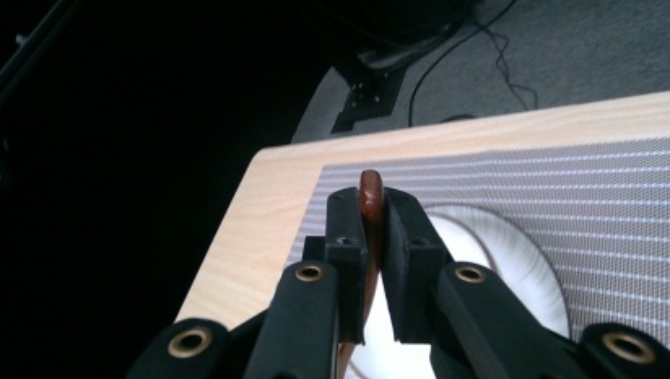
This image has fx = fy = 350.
Locate the striped placemat with one point.
[560, 181]
At which pixel can you see the white plate, and how far away, in millimeters?
[516, 257], 252 mm
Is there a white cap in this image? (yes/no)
no
